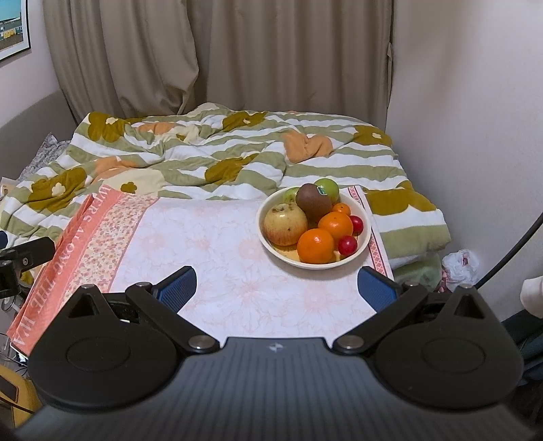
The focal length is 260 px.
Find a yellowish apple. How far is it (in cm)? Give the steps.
Pixel: (284, 224)
Edge pixels: (268, 240), (300, 209)
Size in pixels = √((300 - 268)² + (240 - 209)²) = 45 px
Real size ≈ 7.3 cm
Depth = focal length × real size / size in pixels = 260 × 7.3 / 45 = 42.2 cm
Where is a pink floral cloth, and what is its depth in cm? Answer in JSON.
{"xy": [217, 250], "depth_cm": 42.9}
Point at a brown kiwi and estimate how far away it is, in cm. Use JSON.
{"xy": [313, 200], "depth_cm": 41.4}
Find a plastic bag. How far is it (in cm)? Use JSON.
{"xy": [460, 264], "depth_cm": 67.4}
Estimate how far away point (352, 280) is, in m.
0.38
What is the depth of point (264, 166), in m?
0.89
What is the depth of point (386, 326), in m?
0.06
